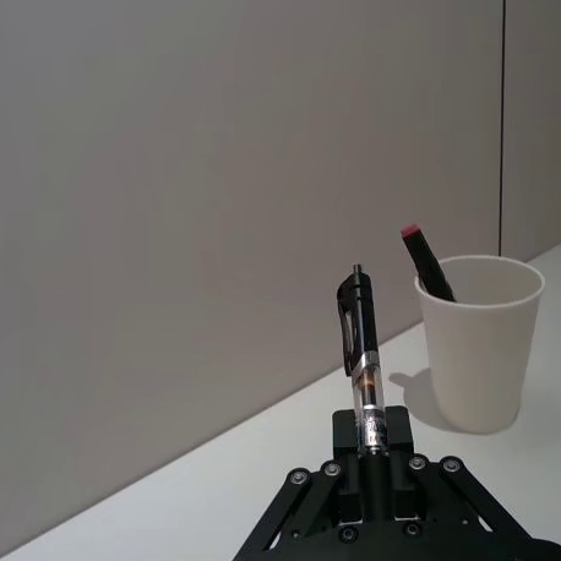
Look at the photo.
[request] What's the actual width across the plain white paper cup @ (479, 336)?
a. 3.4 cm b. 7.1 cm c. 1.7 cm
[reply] b
